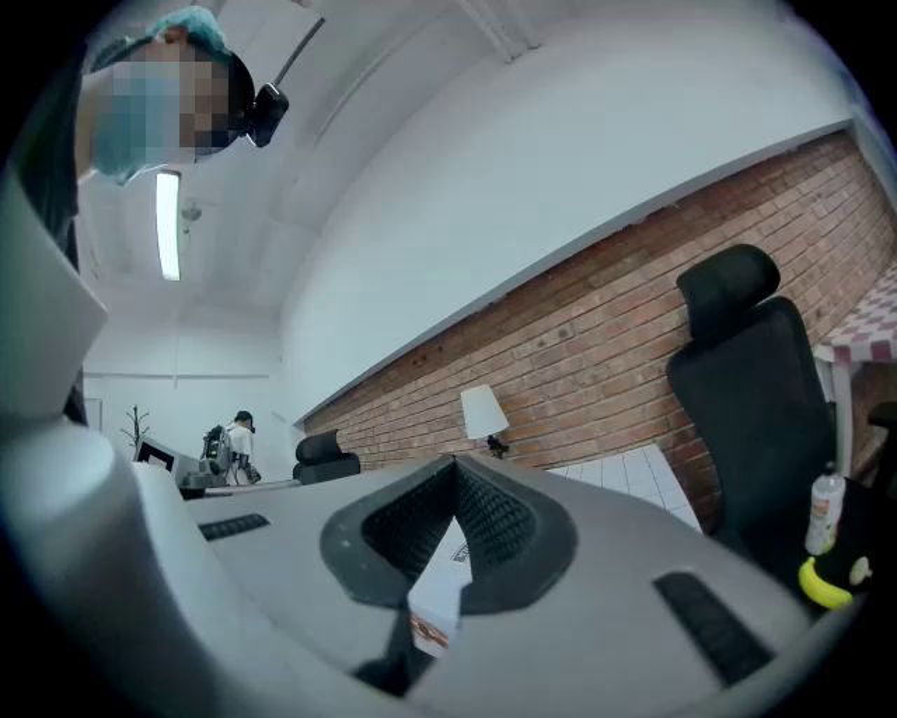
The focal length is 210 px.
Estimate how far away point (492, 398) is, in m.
0.758
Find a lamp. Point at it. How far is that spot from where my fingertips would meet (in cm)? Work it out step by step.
Where the fingertips would meet: pixel (438, 454), depth ~ 10.7 cm
Lamp: pixel (484, 417), depth ~ 71.9 cm
Forward = object depth - fingertip depth = 71.9 - 10.7 = 61.2 cm
Right of the fingertips ~ 11.9 cm
Down from the fingertips ~ 16.7 cm
Straight-line distance = sqrt(forward**2 + right**2 + down**2) = sqrt(61.2**2 + 11.9**2 + 16.7**2) = 64.5 cm
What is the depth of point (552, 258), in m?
0.641
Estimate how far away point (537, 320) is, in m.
0.767
